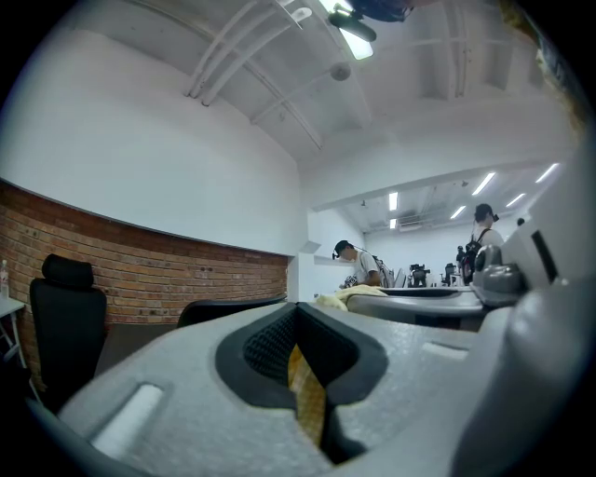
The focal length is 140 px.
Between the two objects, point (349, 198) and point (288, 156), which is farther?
point (288, 156)

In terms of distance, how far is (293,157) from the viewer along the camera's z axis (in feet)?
7.649

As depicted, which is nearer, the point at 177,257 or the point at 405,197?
the point at 177,257

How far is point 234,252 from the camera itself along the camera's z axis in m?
1.345

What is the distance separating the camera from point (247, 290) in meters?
1.402

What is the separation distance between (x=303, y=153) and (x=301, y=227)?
134.9cm

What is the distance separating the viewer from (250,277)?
1.467 metres

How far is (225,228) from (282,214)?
0.847 m

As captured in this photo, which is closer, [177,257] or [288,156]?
[177,257]

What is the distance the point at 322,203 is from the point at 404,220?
5.141 meters

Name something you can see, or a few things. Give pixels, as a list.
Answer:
- garment [307, 396]

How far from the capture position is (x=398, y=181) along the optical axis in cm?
142.6

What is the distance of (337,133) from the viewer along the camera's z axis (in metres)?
1.978

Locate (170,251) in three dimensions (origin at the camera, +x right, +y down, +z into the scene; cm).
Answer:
(-98.4, 12.1, 86.7)

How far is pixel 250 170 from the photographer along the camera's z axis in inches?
58.33

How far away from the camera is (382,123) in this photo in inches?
61.44

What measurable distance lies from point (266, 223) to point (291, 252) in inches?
21.83

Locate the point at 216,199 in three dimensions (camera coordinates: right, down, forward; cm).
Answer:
(-71.9, -31.7, 112.3)
